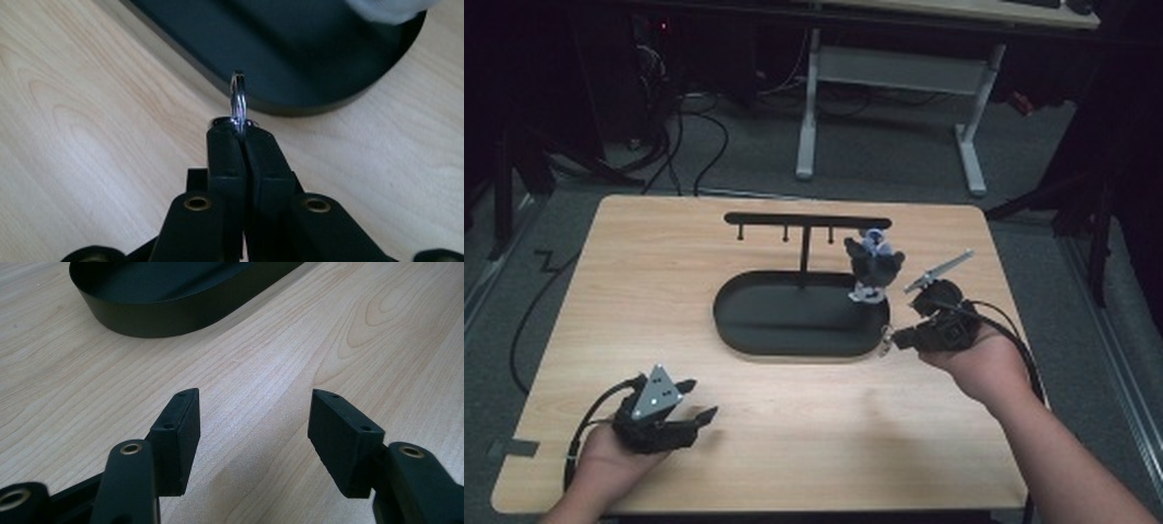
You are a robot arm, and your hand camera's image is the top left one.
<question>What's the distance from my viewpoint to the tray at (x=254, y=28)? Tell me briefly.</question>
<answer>The range from the camera to the tray at (x=254, y=28) is 23.9 centimeters.</answer>
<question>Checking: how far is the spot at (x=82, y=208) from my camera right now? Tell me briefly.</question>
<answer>The spot at (x=82, y=208) lies at roughly 21.9 centimeters from the camera.</answer>
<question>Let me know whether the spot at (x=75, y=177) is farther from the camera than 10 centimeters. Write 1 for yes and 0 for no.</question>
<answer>1</answer>
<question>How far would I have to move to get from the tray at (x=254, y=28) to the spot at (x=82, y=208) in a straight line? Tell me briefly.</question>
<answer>Straight-line distance, the tray at (x=254, y=28) to the spot at (x=82, y=208): 17.5 centimeters.</answer>
